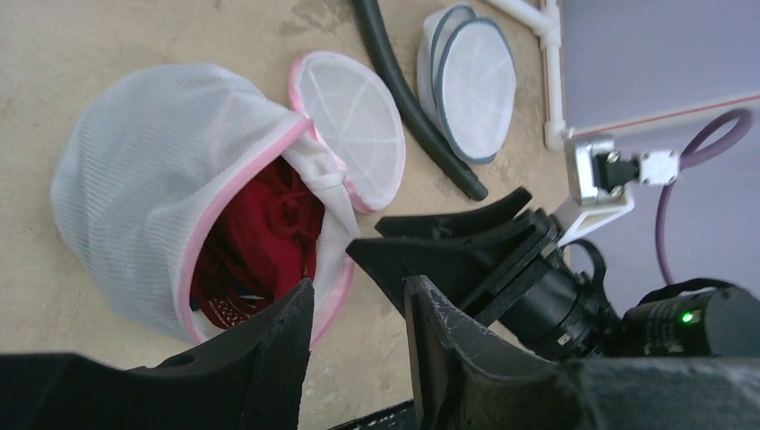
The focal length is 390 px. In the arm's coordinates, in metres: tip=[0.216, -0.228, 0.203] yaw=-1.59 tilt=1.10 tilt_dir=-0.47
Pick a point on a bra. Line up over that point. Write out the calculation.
Bra: at (260, 242)
Spot straight below the gripper: (243, 272)
Error right in the picture ≈ 0.006 m
Error up in the picture ≈ 0.018 m
Picture right, in the arm's axes = (cos(yaw), sin(yaw)) = (cos(-1.59), sin(-1.59)) = (-0.019, -1.000)
Picture up, in the arm's axes = (-sin(yaw), cos(yaw)) = (1.000, -0.019)
Move = error right * picture right + error up * picture up = 0.006 * (-0.019, -1.000) + 0.018 * (1.000, -0.019) = (0.018, -0.006) m
Goal = tip + move = (0.216, -0.228) + (0.018, -0.006) = (0.234, -0.234) m
Length of the move = sqrt(0.018^2 + (-0.006)^2) = 0.019 m
Lined up to begin with (within 0.02 m)? 0.019 < 0.02, so yes
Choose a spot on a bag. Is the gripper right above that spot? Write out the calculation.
Bag: at (143, 161)
Spot straight below the gripper: (243, 272)
Error right in the picture ≈ -0.061 m
Error up in the picture ≈ 0.057 m
Picture right, in the arm's axes = (cos(yaw), sin(yaw)) = (cos(-1.59), sin(-1.59)) = (-0.019, -1.000)
Picture up, in the arm's axes = (-sin(yaw), cos(yaw)) = (1.000, -0.019)
Move = error right * picture right + error up * picture up = -0.061 * (-0.019, -1.000) + 0.057 * (1.000, -0.019) = (0.058, 0.060) m
Goal = tip + move = (0.216, -0.228) + (0.058, 0.060) = (0.274, -0.168) m
Length of the move = sqrt(0.058^2 + 0.060^2) = 0.083 m
Lined up (within 0.02 m)? 0.083 >= 0.02, so no
